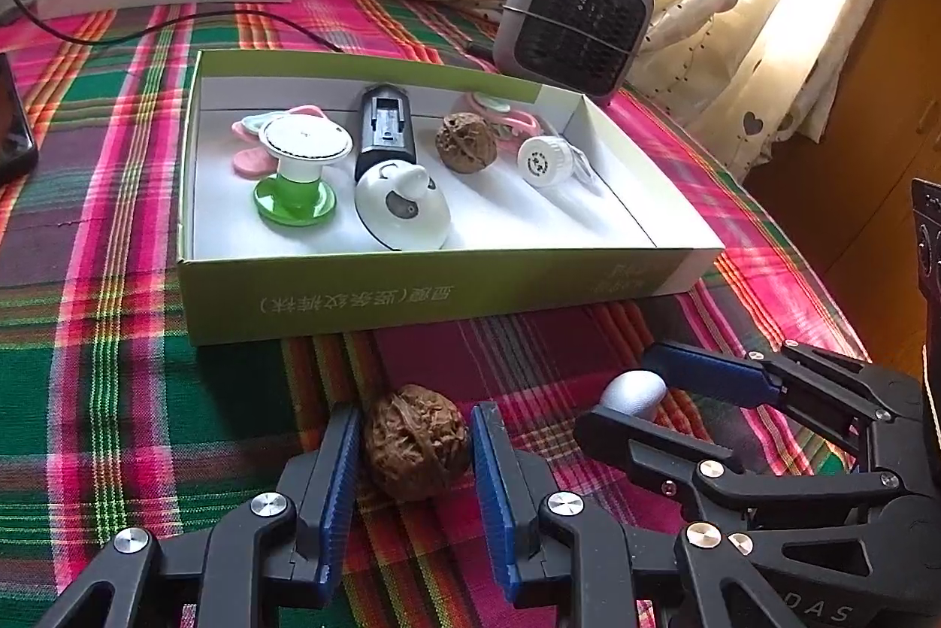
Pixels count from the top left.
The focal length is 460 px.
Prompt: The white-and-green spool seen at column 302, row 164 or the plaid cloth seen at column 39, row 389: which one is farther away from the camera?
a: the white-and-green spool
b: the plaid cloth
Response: a

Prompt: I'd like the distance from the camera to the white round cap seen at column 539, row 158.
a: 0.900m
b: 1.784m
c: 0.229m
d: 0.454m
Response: c

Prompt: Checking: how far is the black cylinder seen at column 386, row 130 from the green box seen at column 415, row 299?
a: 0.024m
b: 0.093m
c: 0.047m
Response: b

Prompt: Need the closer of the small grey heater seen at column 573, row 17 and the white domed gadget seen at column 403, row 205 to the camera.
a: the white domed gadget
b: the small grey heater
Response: a

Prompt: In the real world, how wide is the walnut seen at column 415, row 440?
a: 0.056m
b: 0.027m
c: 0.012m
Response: b

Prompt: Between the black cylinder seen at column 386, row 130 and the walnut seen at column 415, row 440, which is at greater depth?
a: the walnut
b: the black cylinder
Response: b

